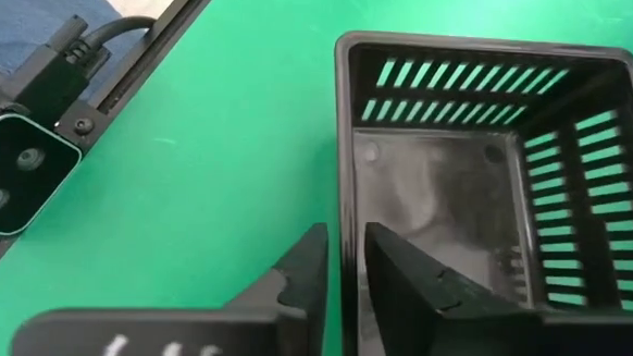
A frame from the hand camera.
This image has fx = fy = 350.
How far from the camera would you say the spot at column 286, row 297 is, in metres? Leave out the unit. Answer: 0.06
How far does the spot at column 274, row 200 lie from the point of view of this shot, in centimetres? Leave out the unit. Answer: 15
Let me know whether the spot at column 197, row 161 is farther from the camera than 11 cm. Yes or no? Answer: yes
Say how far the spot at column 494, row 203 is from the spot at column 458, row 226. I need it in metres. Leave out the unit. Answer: 0.02
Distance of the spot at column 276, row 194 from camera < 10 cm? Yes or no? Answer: no
